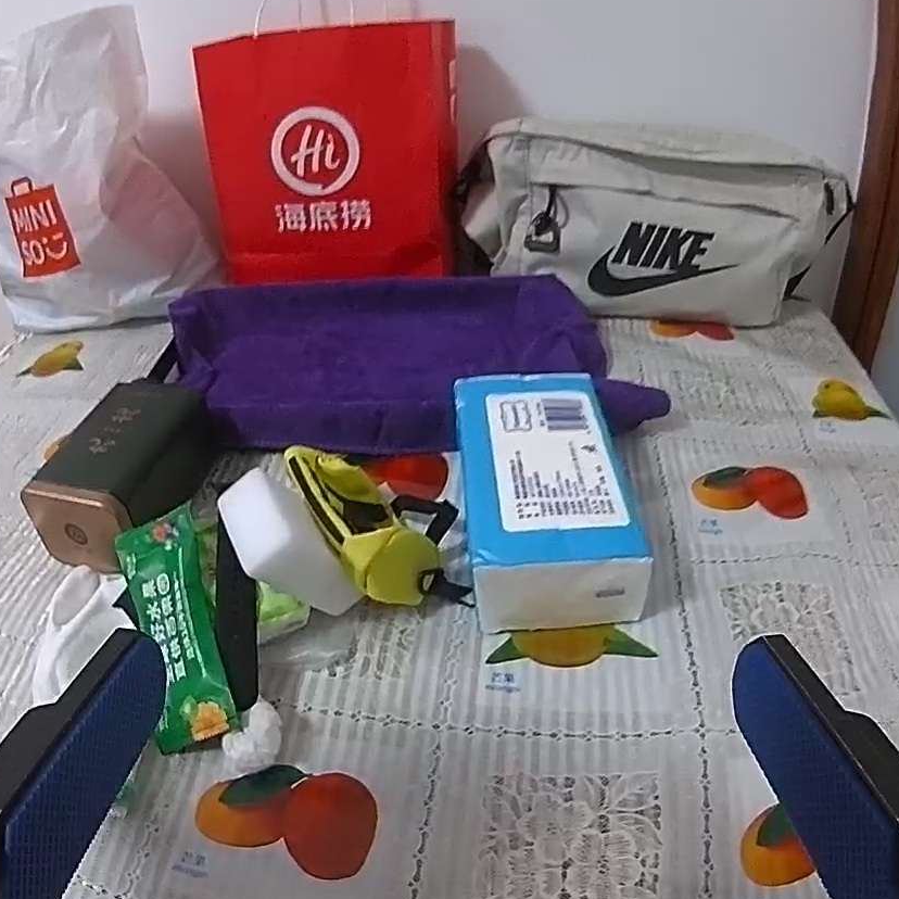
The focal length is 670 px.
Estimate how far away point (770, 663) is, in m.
0.094
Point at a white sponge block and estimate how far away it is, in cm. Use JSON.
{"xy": [282, 551], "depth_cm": 29.1}
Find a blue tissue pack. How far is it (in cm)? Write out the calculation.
Location: (554, 531)
Edges: (465, 508), (629, 491)
Size in the image = √((629 - 465)² + (508 - 491)²) = 165 px
Real size ≈ 8.6 cm
Depth = focal length × real size / size in the image = 670 × 8.6 / 165 = 34.9 cm
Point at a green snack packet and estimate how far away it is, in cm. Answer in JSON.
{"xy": [162, 556], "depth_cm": 32.6}
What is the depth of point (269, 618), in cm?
31.9
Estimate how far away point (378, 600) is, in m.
0.329
